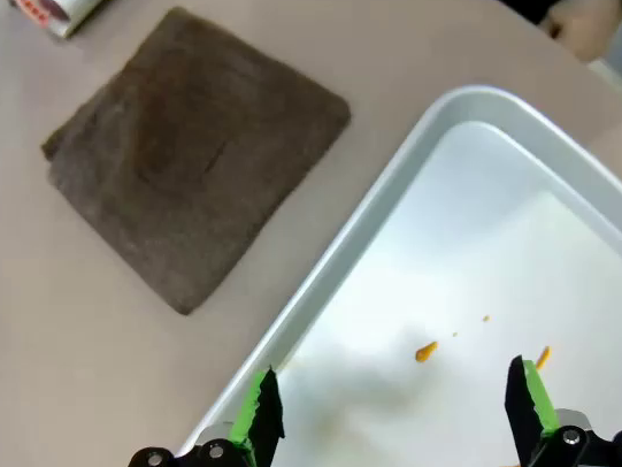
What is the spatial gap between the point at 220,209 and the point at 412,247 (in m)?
0.12

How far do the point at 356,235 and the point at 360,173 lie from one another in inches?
1.83

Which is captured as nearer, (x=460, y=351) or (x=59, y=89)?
(x=460, y=351)

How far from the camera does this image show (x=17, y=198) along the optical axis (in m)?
0.26

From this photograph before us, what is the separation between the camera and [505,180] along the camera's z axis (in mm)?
260

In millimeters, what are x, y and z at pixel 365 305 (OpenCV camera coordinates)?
(32, 42, 245)

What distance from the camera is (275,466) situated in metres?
0.23

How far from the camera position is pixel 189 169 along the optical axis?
0.25 metres

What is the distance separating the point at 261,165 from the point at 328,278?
8.2 centimetres

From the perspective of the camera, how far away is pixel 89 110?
10.48 inches

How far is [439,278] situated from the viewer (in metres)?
0.25

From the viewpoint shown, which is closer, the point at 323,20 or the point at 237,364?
the point at 237,364

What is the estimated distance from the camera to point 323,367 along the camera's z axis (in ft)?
0.78

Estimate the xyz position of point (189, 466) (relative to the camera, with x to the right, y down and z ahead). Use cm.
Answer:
(-2.8, 5.4, 8.4)

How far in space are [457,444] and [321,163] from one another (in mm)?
197

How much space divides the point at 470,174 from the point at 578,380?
0.16 meters

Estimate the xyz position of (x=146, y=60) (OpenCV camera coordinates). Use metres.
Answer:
(-0.119, -0.127, 0.272)

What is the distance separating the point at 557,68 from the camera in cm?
28.0

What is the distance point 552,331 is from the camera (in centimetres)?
23.9

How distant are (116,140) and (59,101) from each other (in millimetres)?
81
